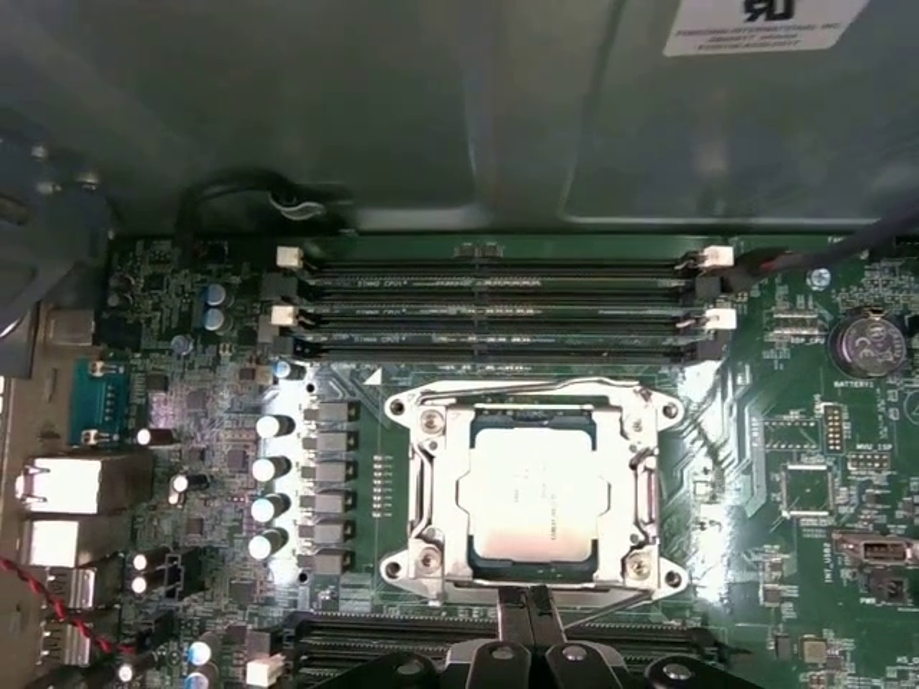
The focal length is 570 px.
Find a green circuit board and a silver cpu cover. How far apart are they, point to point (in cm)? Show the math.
Green circuit board: pixel (790, 451), depth ≈ 19.1 cm
Silver cpu cover: pixel (534, 472), depth ≈ 18.7 cm
Gap across the image ≈ 8.8 cm
Depth gap = 19.1 - 18.7 = 0.4 cm
Total distance = √(gap across the image² + depth gap²) = √(8.8² + 0.4²) = 8.8 cm
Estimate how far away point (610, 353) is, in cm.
19.7
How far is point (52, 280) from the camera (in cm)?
16.3
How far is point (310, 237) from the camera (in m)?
0.21
